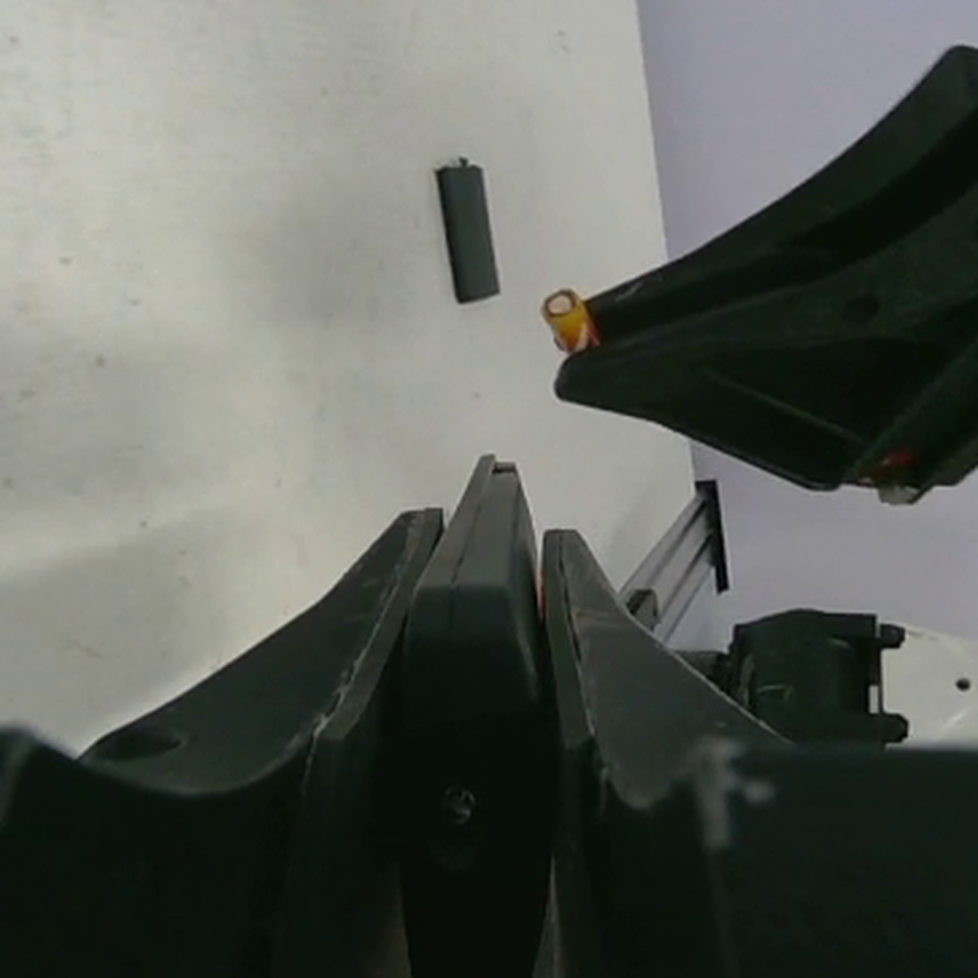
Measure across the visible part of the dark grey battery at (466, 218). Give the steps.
Physical size ≈ 5.6 cm
Edge pixels: (457, 163), (479, 297)
Size in the image = √((479 - 457)² + (297 - 163)²) = 136 px
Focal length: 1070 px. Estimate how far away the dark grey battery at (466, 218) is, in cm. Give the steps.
Distance = focal length × physical size / size in the image = 1070 × 5.6 / 136 = 44.1 cm
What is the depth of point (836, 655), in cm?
50.9
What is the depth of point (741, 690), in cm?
53.4
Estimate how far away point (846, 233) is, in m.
0.254
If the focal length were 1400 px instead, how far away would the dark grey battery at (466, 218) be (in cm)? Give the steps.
Distance = focal length × physical size / size in the image = 1400 × 5.6 / 136 = 57.6 cm
